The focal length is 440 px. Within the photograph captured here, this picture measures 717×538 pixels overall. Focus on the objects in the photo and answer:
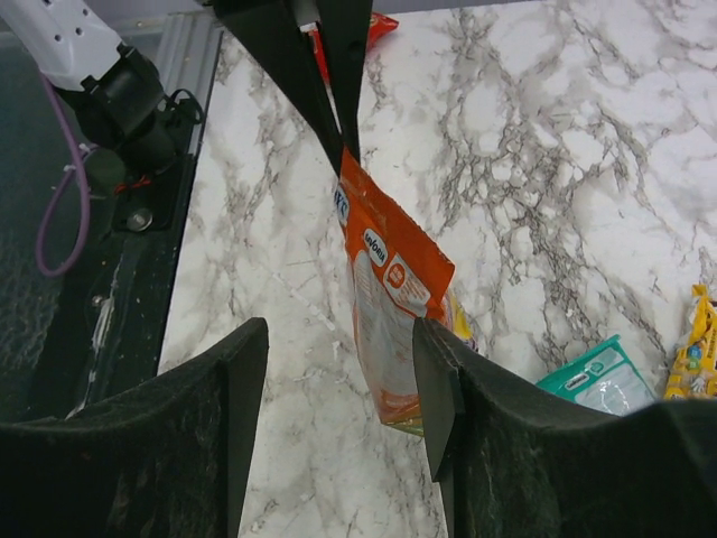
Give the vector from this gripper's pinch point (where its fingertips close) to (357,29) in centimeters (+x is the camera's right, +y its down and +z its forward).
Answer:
(0.6, -10.8, 1.3)

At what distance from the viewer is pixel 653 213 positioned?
449 millimetres

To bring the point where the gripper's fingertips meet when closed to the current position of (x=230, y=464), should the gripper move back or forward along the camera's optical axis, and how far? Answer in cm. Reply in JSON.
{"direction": "back", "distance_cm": 4.7}

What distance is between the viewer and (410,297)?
0.174 m

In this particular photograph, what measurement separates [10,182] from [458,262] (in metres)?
0.564

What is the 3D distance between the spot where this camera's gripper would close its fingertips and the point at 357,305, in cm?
6.7

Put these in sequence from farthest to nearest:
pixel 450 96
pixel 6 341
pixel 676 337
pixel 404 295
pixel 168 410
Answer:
pixel 450 96, pixel 6 341, pixel 676 337, pixel 404 295, pixel 168 410

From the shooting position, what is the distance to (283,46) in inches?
6.35

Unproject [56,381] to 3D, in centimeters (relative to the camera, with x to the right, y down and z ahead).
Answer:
(-30.2, 11.0, 43.2)

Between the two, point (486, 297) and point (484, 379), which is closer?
point (484, 379)

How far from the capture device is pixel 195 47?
2.086 ft

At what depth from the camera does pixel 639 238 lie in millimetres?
439

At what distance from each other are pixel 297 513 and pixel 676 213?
0.464m

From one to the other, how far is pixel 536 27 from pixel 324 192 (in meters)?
0.373

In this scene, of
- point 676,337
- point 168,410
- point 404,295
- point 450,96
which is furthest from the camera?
point 450,96

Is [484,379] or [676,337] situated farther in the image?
[676,337]

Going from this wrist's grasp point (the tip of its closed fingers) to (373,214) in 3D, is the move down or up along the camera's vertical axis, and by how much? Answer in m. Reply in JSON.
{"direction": "up", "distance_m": 0.043}

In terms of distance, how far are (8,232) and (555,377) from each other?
2.019 feet

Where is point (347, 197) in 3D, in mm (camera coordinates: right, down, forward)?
(-6, -36, 215)

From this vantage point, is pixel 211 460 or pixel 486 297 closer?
pixel 211 460

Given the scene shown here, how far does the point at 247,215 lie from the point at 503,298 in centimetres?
29.0

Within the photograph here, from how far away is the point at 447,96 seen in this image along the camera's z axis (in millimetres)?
546

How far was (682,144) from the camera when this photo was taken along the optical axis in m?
0.482

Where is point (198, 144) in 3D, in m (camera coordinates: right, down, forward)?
(-0.204, -0.160, 0.553)

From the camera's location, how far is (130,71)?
0.419 metres

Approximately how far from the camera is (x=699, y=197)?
0.452 m

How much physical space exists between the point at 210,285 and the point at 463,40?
0.455 m
